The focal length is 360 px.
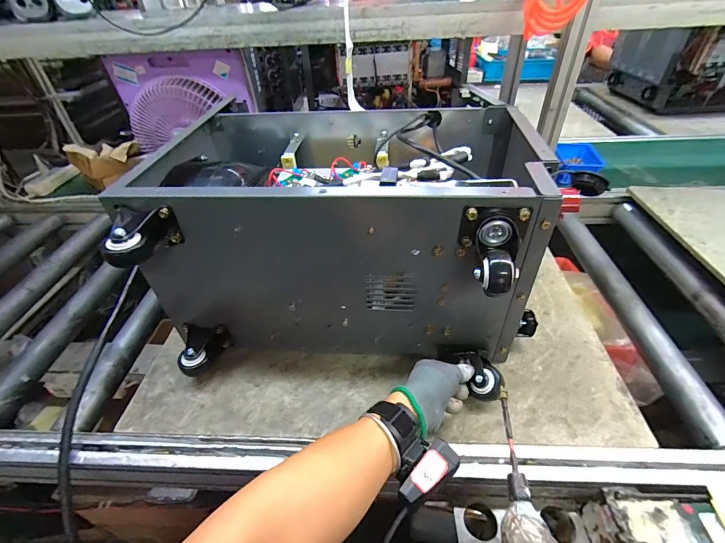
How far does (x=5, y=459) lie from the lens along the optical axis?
1.584 ft

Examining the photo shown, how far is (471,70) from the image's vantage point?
5.608ft

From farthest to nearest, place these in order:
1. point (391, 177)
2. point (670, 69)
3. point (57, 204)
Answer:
point (670, 69)
point (57, 204)
point (391, 177)

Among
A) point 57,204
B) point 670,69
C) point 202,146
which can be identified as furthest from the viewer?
point 670,69

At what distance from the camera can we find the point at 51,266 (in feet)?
2.690

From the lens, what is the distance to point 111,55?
77.7 cm

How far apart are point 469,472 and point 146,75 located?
3.298 feet

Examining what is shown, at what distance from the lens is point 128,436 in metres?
0.491

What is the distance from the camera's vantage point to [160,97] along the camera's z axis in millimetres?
830

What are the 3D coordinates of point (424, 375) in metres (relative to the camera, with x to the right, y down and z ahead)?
(0.073, 0.121, 0.421)

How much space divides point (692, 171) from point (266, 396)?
1.228 meters

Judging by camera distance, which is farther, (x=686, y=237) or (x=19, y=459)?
(x=686, y=237)

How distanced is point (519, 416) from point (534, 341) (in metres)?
0.137

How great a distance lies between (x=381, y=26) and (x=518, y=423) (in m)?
0.744

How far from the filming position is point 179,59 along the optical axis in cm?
79.2

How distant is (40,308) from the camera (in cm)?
110.6

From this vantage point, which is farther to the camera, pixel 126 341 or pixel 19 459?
pixel 126 341

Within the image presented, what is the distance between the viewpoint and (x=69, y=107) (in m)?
1.333

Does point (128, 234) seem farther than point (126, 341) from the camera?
No

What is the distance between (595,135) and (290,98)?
3.695 feet

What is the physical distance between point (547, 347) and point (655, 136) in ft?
3.636

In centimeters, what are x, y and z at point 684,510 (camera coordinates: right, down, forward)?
(33.3, 24.7, 37.1)

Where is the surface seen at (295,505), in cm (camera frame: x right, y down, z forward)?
(-4.9, 17.0, 26.0)
